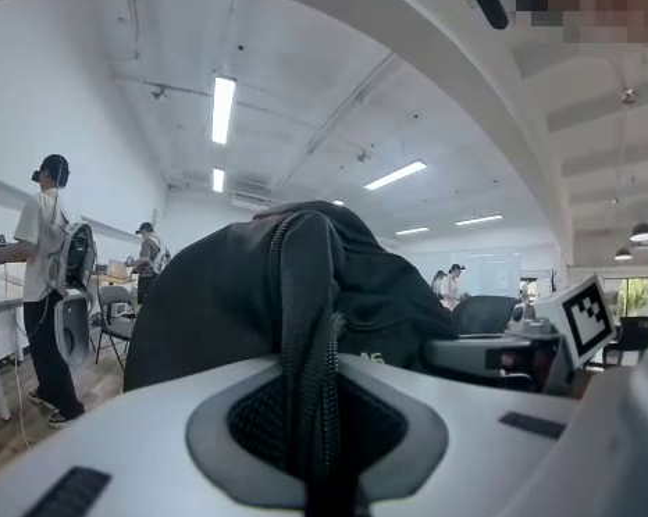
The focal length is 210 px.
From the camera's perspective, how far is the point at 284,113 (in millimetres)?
2708

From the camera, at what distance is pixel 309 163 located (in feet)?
14.71

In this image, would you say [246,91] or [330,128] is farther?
[330,128]

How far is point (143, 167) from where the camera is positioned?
314.7 cm

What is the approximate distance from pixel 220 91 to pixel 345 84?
1.51 meters

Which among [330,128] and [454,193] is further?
[454,193]

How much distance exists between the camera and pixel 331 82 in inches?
83.85

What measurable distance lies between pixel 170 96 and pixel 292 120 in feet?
6.08

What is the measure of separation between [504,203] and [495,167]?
1.80 meters

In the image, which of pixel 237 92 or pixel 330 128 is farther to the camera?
pixel 330 128

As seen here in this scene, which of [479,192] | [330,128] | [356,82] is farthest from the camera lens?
[479,192]

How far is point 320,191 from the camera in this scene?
19.592 feet

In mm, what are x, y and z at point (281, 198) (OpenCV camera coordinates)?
(-1214, -1748, 5796)

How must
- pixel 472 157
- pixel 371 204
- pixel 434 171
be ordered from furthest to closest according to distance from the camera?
pixel 371 204, pixel 434 171, pixel 472 157

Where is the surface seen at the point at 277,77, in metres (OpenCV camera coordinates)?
(-0.549, -2.240, 2.034)

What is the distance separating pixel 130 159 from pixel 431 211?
8342mm

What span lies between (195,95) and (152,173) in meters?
2.50

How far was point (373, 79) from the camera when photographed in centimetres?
201.9

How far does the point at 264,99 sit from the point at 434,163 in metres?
3.65

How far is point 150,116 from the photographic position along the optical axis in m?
2.27

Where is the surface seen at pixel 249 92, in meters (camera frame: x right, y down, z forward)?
(-0.979, -2.241, 2.249)

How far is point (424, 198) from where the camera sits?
5.92 metres

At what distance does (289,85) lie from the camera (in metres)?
2.18
